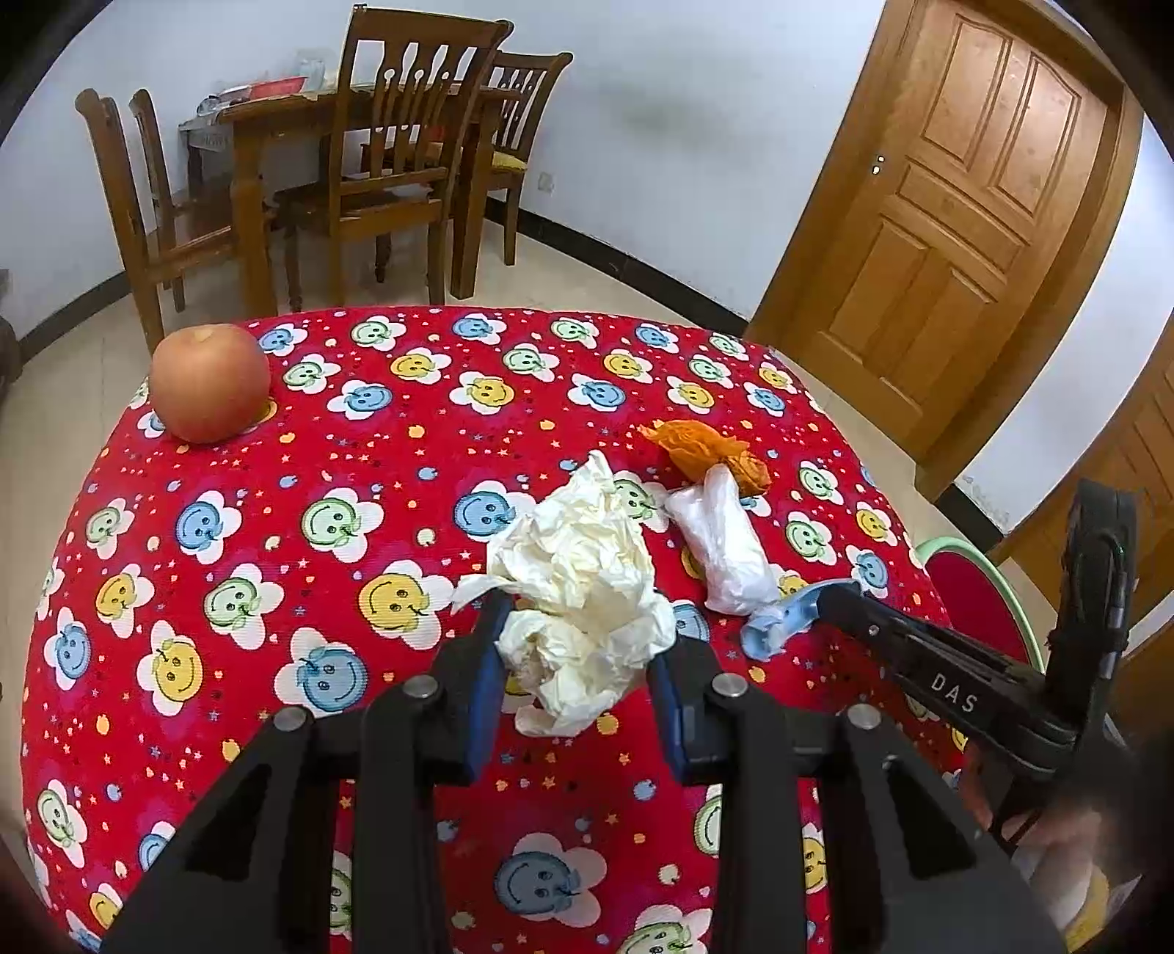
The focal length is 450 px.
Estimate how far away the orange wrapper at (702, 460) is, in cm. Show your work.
Real size ≈ 2.8 cm
Edge pixels: (693, 481), (716, 431)
Apparent size = √((716 − 693)² + (481 − 431)²) = 55 px
Depth = focal length × real size / apparent size = 450 × 2.8 / 55 = 22.9 cm
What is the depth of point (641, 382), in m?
0.30
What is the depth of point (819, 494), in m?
0.27
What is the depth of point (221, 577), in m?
0.15
